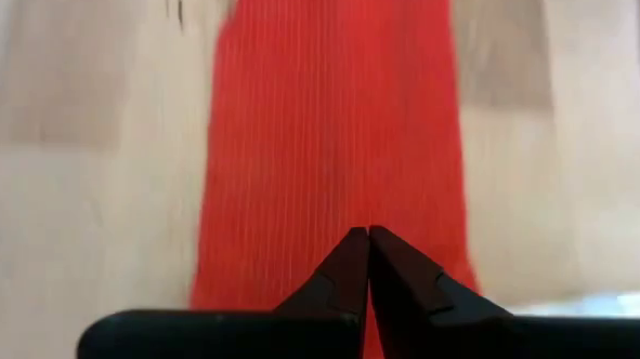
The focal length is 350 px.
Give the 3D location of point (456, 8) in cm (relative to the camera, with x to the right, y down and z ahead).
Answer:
(6.1, -7.6, 15.4)

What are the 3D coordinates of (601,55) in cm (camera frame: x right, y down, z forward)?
(12.6, -5.6, 15.3)

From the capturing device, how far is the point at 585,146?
0.145 metres

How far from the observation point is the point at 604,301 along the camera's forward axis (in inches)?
5.22

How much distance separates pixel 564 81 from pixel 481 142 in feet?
0.162

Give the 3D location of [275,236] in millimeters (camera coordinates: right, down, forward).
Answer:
(-16, 21, 130)

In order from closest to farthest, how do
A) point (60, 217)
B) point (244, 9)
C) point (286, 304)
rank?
point (286, 304)
point (60, 217)
point (244, 9)

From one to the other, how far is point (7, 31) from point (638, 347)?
8.00 inches

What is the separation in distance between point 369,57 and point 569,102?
0.290 ft

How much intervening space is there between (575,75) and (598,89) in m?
0.012

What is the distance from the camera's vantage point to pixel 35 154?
13.2 cm

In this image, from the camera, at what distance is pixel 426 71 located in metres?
0.147

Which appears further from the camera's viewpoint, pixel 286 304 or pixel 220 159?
pixel 220 159

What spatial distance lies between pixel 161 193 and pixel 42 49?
77 mm

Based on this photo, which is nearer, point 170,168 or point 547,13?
point 170,168

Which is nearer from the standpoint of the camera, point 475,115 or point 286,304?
point 286,304

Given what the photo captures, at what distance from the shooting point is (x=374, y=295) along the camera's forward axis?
0.091 meters

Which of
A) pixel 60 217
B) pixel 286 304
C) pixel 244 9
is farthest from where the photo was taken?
pixel 244 9

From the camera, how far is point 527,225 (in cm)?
13.7

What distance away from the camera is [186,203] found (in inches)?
5.16

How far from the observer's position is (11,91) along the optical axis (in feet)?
0.445

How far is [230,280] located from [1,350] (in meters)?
0.078

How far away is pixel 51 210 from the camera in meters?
0.128
